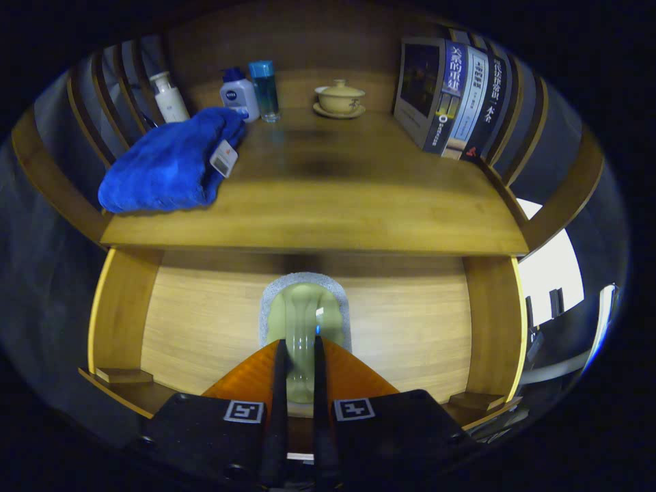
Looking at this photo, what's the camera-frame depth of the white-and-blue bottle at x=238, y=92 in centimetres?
26.1 centimetres.
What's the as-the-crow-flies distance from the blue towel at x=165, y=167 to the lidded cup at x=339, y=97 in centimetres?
28.7 centimetres.
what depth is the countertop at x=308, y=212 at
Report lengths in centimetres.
21.1 centimetres.
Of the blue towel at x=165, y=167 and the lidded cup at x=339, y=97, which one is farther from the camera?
The lidded cup.
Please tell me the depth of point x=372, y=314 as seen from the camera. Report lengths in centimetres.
28.0 centimetres.
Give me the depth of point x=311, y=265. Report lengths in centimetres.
31.4 centimetres.
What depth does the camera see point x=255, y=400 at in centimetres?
6.1 centimetres.
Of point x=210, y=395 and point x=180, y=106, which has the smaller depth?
Point x=210, y=395.
